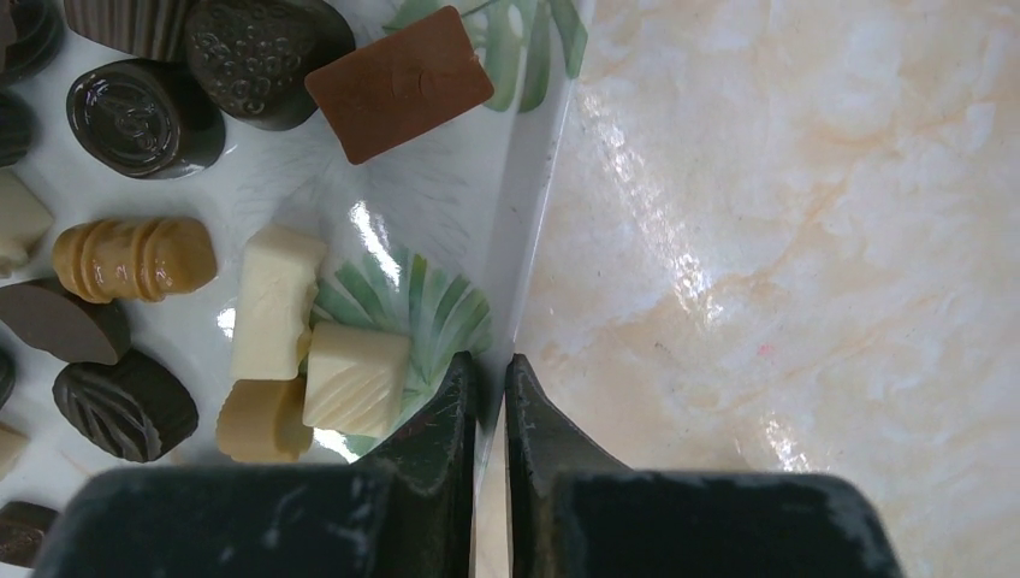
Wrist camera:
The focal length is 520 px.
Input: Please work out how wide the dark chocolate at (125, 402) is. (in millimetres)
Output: 33 millimetres
